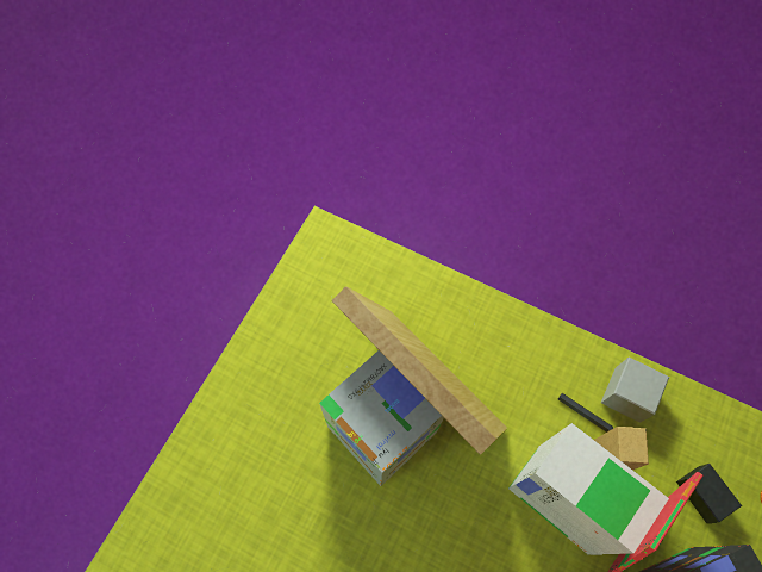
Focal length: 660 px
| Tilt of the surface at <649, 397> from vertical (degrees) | 90° |
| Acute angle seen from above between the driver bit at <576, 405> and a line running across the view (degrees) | 36° |
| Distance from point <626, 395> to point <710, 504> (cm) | 11.2cm |
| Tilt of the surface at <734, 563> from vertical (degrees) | 90° |
